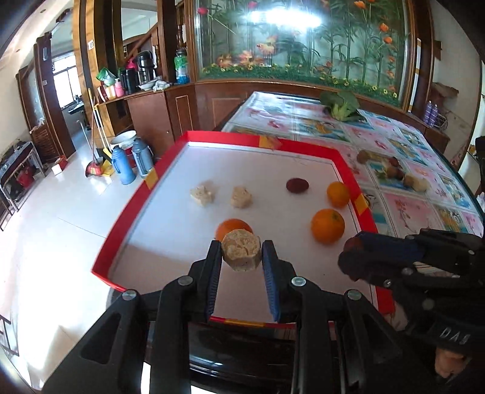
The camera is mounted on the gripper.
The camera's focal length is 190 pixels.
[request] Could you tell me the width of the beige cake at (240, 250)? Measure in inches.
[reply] 1 inch
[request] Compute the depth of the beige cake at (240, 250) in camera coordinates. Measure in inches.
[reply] 4 inches
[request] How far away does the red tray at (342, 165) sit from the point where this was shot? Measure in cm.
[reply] 25 centimeters
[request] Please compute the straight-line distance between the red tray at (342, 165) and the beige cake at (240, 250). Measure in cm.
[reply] 22 centimeters
